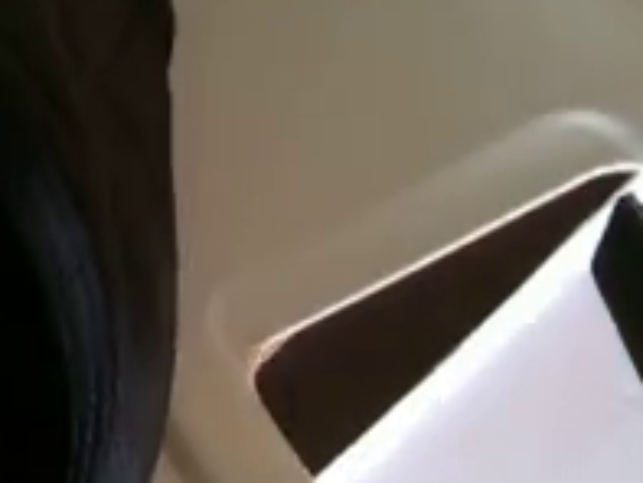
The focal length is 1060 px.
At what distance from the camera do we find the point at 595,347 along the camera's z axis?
622 millimetres

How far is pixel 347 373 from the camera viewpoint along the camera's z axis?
2.243 ft

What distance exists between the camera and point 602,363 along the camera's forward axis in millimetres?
616

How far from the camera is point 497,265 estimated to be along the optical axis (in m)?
0.670

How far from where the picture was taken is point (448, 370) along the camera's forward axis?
0.659m
